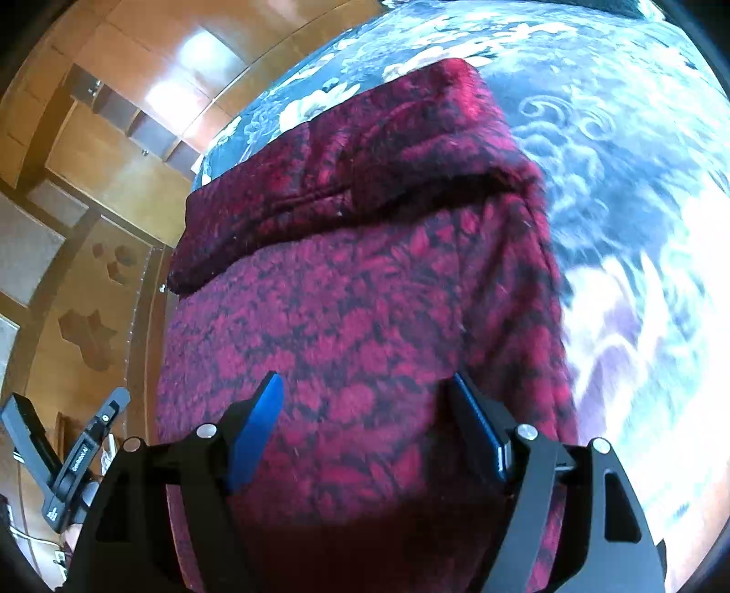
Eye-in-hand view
What depth would a depth sensor at the camera report for the point at x=495, y=258?
122 mm
In three-dimensional space, how far apart are the point at x=239, y=261 and the point at x=135, y=370?
1971 mm
I need to know which is nearer the camera, the point at x=135, y=370 or the point at x=201, y=315.
the point at x=201, y=315
How far does the camera sit from the point at x=464, y=361?
114 mm
Check: the point at x=285, y=185 nearer than 100 mm to camera?
no
How far does the point at x=239, y=261 lie from the point of view of this shot?
243 mm
